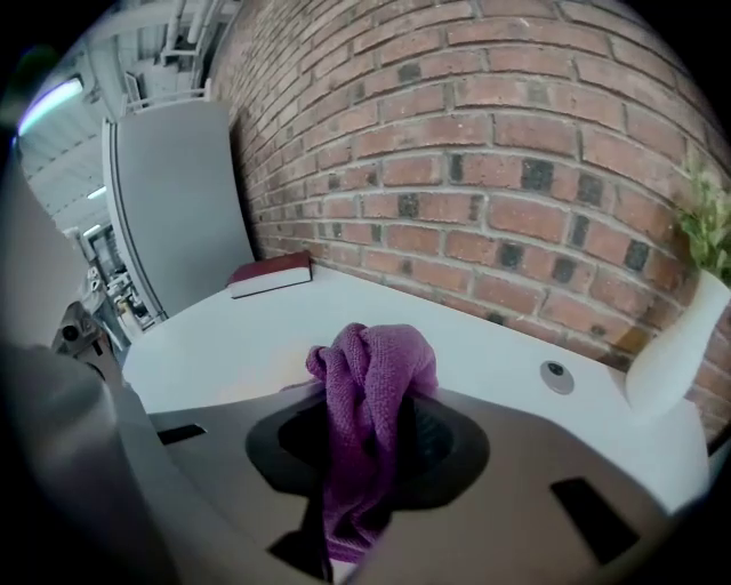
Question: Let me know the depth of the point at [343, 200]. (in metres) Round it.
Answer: About 0.37m

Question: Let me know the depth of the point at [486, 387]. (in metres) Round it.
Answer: About 0.17m

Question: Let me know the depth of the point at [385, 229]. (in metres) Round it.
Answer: About 0.34m

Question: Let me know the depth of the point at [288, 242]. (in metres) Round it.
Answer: About 0.63m

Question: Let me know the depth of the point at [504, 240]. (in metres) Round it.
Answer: About 0.21m

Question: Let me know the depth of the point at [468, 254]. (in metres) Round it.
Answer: About 0.26m

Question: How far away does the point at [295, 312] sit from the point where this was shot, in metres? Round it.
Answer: About 0.33m

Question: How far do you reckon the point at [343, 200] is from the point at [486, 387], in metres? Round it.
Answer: About 0.44m

